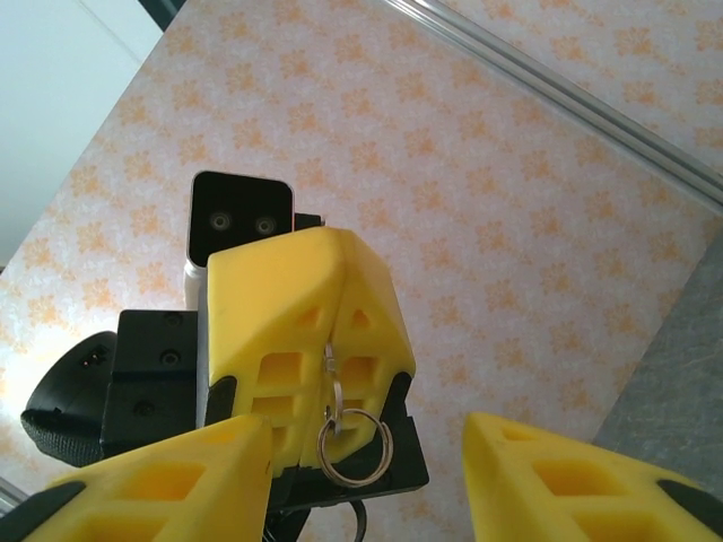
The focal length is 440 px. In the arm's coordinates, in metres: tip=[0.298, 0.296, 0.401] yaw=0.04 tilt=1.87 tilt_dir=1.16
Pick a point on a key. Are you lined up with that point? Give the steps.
Key: at (337, 399)
Spot straight below the gripper: (367, 433)
Gap right in the picture ~ -0.001 m
Gap up in the picture ~ 0.011 m
Picture right, in the arm's axes = (cos(yaw), sin(yaw)) = (cos(0.04), sin(0.04)) = (0.999, 0.040)
Picture up, in the arm's axes = (-sin(yaw), cos(yaw)) = (-0.040, 0.999)
Move = gap right * picture right + gap up * picture up = -0.001 * (0.999, 0.040) + 0.011 * (-0.040, 0.999) = (-0.001, 0.011) m
New position = tip + move = (0.298, 0.296) + (-0.001, 0.011) = (0.297, 0.307) m
Length of the move = sqrt((-0.001)**2 + 0.011**2) = 0.011 m
Lined up (within 0.02 m)? 0.011 < 0.02, so yes
